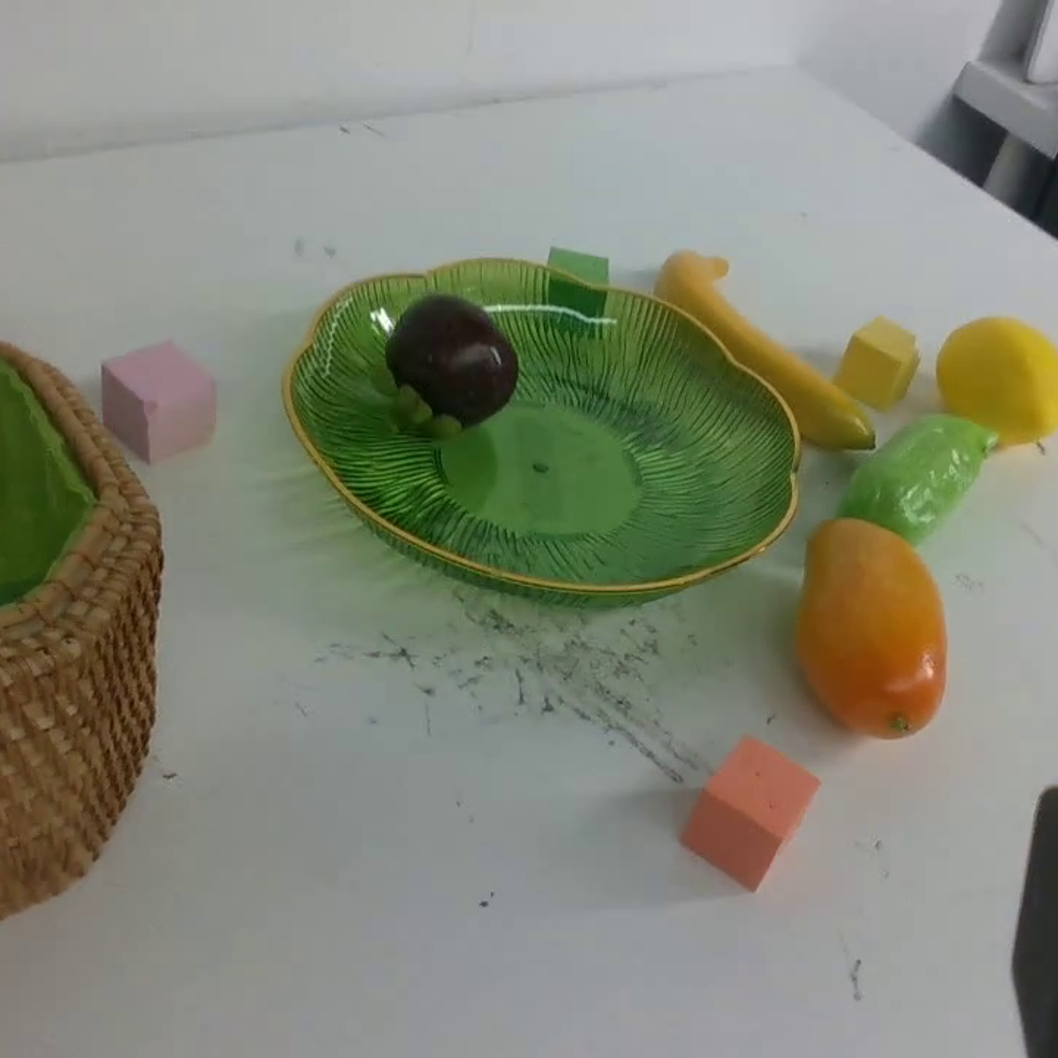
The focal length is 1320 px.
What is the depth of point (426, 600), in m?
0.586
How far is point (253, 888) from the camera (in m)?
0.462
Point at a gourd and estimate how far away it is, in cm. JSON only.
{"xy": [919, 473], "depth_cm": 66.6}
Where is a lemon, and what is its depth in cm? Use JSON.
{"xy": [1004, 379], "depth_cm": 75.7}
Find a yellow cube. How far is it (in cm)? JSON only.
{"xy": [877, 360], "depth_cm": 77.1}
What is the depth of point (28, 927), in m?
0.428
